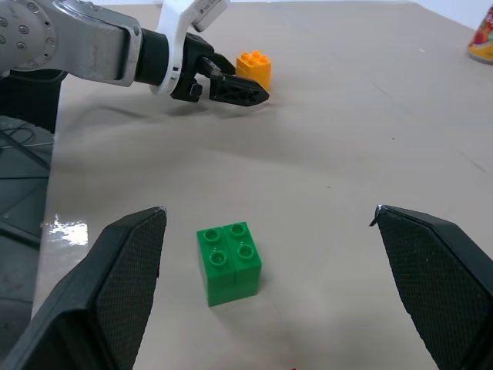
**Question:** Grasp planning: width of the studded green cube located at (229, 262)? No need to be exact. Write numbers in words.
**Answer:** thirty-three millimetres

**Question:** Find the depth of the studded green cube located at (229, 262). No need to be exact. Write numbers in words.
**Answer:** one hundred sixty-five millimetres

